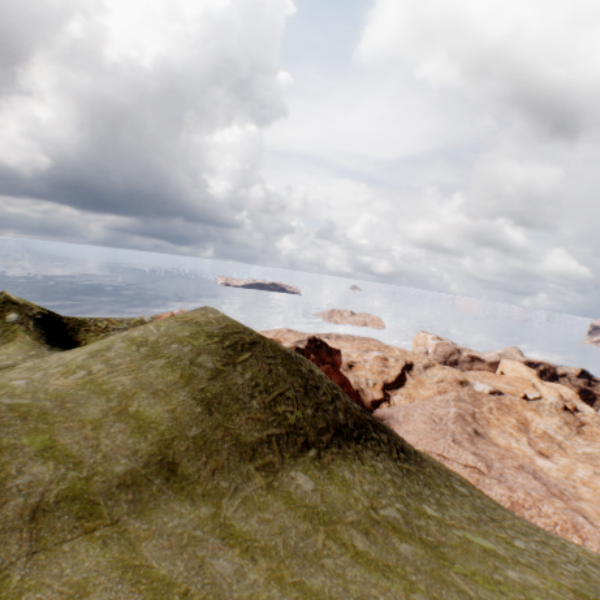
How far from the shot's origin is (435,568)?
14.7 meters

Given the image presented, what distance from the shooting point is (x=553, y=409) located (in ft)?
168

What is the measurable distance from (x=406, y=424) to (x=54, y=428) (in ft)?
122

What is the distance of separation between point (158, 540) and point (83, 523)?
87.5 inches

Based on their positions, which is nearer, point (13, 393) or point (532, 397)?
point (13, 393)

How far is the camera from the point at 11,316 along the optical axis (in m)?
34.6

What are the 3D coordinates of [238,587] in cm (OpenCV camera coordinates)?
(-162, 788, 1178)

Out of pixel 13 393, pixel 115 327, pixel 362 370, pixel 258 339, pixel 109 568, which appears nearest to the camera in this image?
pixel 109 568

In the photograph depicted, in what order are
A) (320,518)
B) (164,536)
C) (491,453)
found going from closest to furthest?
(164,536), (320,518), (491,453)

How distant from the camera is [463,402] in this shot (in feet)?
158

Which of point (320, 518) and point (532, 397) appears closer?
point (320, 518)

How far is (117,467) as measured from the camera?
1500 cm

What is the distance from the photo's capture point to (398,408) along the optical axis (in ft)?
169

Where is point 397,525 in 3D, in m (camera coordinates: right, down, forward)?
(4.05, 9.27, 17.22)

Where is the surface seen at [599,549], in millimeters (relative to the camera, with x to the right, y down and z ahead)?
(17277, 14464, 23624)

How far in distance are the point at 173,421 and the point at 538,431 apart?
1742 inches

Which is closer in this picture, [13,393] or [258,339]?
[13,393]

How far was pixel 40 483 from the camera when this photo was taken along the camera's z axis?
13434 millimetres

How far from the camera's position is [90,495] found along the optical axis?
13.7 m

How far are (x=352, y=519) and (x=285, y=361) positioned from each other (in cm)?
982

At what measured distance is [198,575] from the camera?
11817 millimetres

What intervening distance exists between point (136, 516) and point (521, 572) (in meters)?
14.3

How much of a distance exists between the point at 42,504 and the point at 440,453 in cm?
3148
